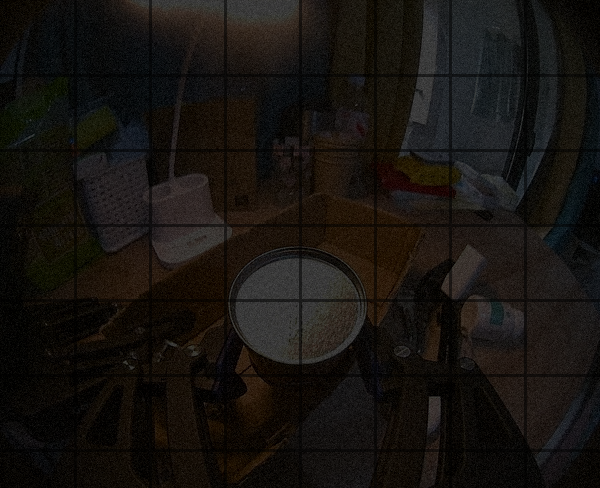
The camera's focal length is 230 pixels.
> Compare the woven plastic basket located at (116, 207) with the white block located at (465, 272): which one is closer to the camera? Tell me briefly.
That would be the white block.
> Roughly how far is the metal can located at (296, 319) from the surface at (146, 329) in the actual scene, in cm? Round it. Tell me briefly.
Close to 9 cm.
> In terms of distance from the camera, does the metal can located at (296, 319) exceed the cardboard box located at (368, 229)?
No.
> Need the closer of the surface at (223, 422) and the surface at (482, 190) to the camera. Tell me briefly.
The surface at (223, 422) is closer to the camera.
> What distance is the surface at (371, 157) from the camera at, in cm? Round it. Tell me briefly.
I'd estimate 46 cm.
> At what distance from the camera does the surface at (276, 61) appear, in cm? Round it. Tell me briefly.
Roughly 30 cm.
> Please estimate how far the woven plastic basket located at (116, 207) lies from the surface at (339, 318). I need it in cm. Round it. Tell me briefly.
About 30 cm.
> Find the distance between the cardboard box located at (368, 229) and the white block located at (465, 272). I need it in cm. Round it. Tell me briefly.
My estimate is 12 cm.
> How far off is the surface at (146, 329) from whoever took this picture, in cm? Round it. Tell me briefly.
The camera is 11 cm from the surface at (146, 329).
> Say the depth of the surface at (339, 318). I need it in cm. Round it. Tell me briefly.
9 cm, roughly.
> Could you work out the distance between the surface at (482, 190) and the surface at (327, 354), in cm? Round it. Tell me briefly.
I'd say 56 cm.
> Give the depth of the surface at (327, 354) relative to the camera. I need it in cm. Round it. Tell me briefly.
I'd estimate 8 cm.
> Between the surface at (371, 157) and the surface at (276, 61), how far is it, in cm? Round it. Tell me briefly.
~28 cm
